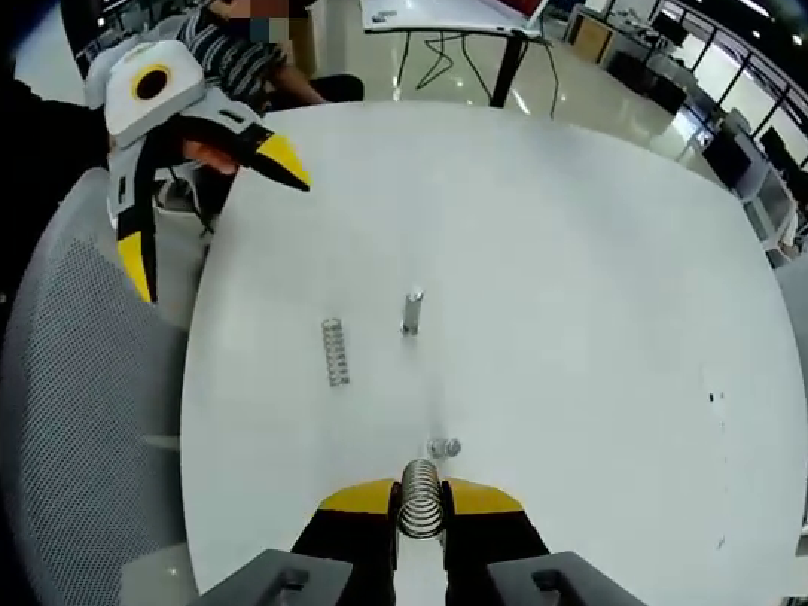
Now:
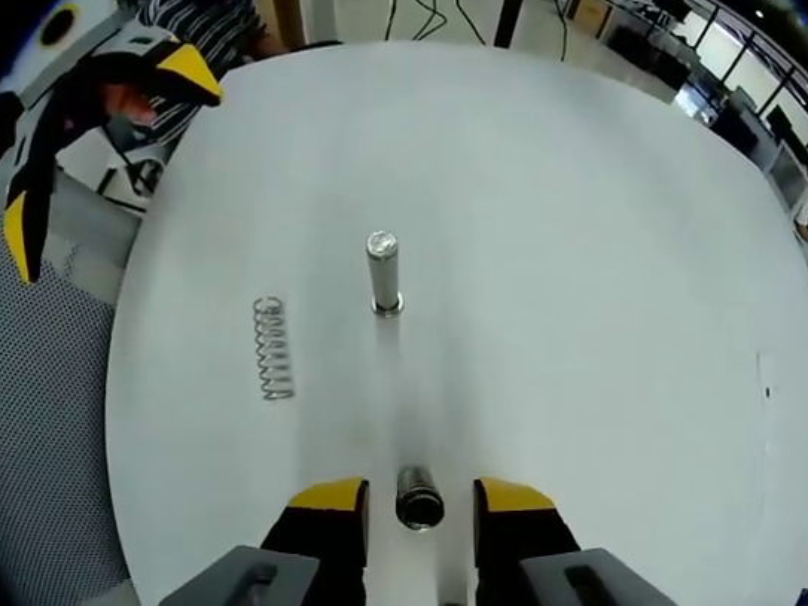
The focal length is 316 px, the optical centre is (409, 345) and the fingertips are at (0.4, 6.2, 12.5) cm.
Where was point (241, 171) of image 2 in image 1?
[296, 215]
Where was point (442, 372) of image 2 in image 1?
[449, 384]
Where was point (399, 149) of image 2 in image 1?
[416, 202]
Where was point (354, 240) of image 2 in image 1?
[386, 277]
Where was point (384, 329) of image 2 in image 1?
[407, 346]
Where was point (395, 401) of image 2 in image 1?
[412, 407]
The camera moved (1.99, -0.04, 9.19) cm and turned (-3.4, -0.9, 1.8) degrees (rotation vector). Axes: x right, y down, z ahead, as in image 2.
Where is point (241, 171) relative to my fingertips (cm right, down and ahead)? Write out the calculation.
Match in image 1: (296, 215)
Lens distortion: too large to triangulate
Depth ≈ 19.2 cm
Right of the camera ≈ -12.9 cm
Down from the camera ≈ -13.4 cm
Offset = (right, down, depth) - fingertips = (-12.9, -13.4, 19.2) - (0.4, 6.2, 12.5) = (-13.3, -19.6, 6.7) cm
If I closed now, would that point be between the fingertips? no
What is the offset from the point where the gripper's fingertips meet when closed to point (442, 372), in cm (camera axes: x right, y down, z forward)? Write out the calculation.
Match in image 1: (449, 384)
Lens distortion: small
With the camera's turn undone = (449, 384) rotated by (3.4, 0.9, -1.8) degrees = (455, 364)
Shift in x = 455 - 442 = 13 px
Pixels from centre = 455 - 409 = 46 px
Depth = (focal length × move right - pixels from centre × move ahead) / shift = (316 × 1.99 - 46 × 9.19) / 13 = (628.84 - 422.74) / 13 = 206.1 / 13 = 15.9 cm
Right of the camera = (x - centre x) × depth / focal length = (442 - 409) × 15.9 / 316 = 1.7 cm
Down from the camera = (y - centre y) × depth / focal length = (372 - 345) × 15.9 / 316 = 1.4 cm
Offset = (right, down, depth) - fingertips = (1.7, 1.4, 15.9) - (0.4, 6.2, 12.5) = (1.3, -4.8, 3.4) cm
If I closed now, would that point be between the fingertips? no
